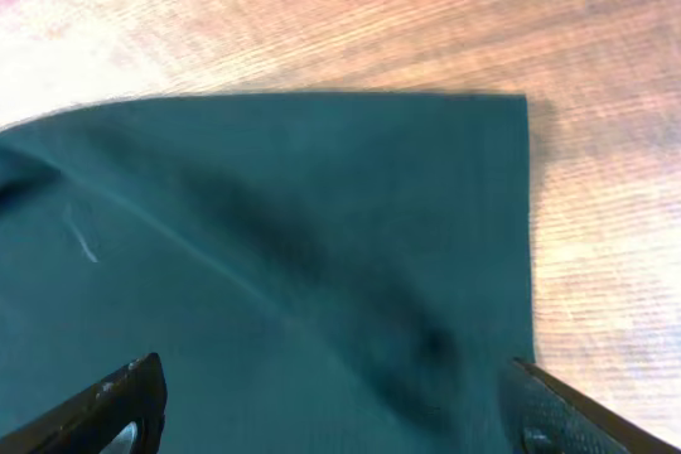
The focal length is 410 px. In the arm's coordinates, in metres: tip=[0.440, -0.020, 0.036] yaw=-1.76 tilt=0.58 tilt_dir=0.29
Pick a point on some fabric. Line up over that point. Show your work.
Fabric: pixel (274, 237)
Spot straight below the gripper: (378, 339)
Gap right in the image ≈ -0.039 m
Gap up in the image ≈ 0.035 m
Image right, in the arm's axes = (cos(yaw), sin(yaw)) = (cos(-1.76), sin(-1.76)) = (-0.188, -0.982)
Image up, in the arm's axes = (-sin(yaw), cos(yaw)) = (0.982, -0.188)
Move = gap right × image right + gap up × image up = -0.039 × (-0.188, -0.982) + 0.035 × (0.982, -0.188) = (0.042, 0.032) m
New position = tip + move = (0.440, -0.020) + (0.042, 0.032) = (0.482, 0.012) m
Distance to move = √(0.042² + 0.032²) = 0.053 m
Lined up before the move (within 0.02 m)? 0.053 ≥ 0.02, so no
